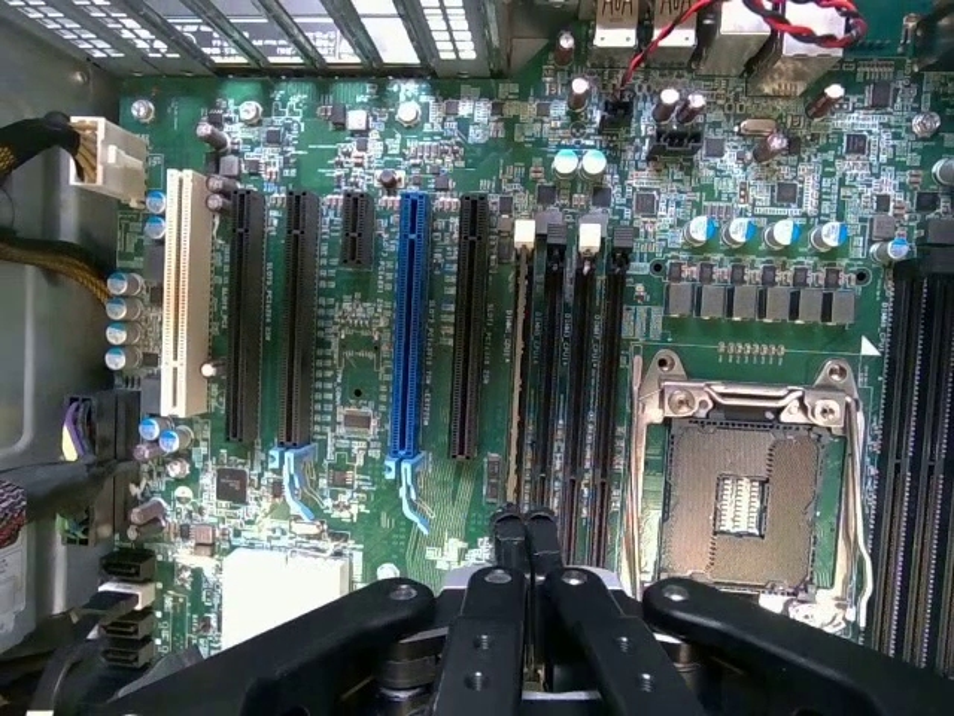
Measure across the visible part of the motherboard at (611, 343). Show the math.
True size ≈ 27.0 cm
Edge pixels: (110, 354), (890, 338)
Size in pixels = √((890 - 110)² + (354 - 338)²) = 780 px
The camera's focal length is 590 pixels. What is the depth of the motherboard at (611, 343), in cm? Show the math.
Distance = focal length · true size / size in pixels = 590 · 27.0 / 780 = 20.4 cm
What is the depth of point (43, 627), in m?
0.211
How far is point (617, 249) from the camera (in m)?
0.184
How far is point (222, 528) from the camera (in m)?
0.219
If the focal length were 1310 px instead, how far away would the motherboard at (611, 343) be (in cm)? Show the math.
Distance = focal length · true size / size in pixels = 1310 · 27.0 / 780 = 45.3 cm
